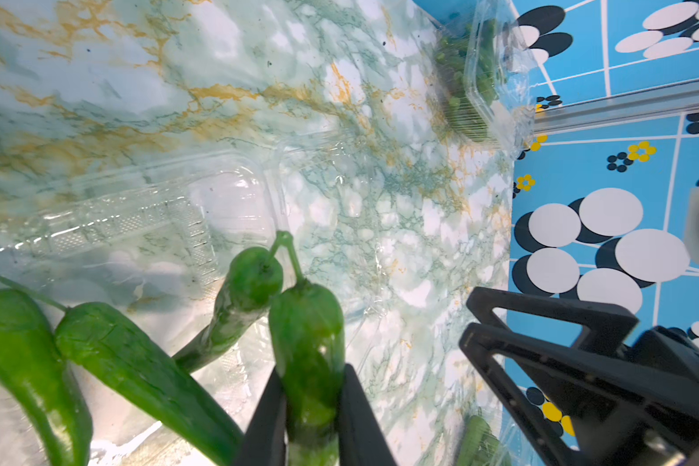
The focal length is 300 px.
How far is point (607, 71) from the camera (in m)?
0.453
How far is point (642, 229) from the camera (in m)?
0.487
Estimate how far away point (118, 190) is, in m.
0.151
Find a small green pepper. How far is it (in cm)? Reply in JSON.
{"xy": [306, 314], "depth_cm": 7.9}
